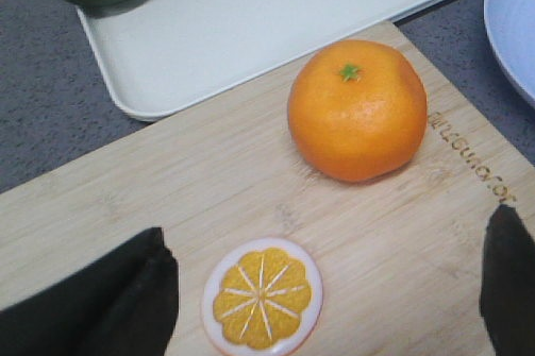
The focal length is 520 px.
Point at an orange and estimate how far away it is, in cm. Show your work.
Position in the image: (357, 100)
Endpoints: (357, 40), (357, 181)
Span in pixels = 181 - 40 = 141 px
Real span ≈ 7.4 cm
Distance = focal length × real span / span in pixels = 520 × 7.4 / 141 = 27.3 cm
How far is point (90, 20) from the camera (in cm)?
39.4
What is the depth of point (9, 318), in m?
0.07
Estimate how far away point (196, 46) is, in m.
0.38
